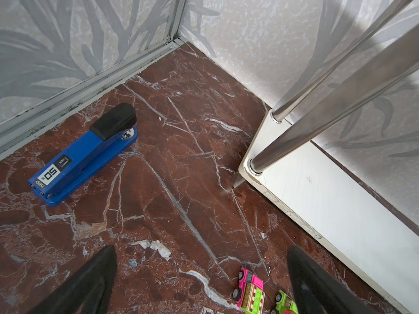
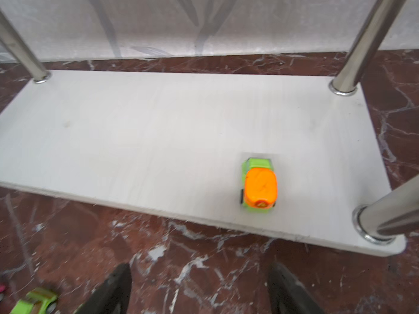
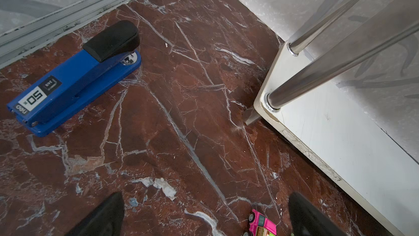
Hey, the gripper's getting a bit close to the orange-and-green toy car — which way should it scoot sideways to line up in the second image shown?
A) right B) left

A

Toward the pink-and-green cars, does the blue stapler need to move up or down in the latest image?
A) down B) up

A

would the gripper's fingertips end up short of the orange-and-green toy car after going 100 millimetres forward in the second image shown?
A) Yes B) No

B

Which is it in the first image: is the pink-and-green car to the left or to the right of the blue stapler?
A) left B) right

B

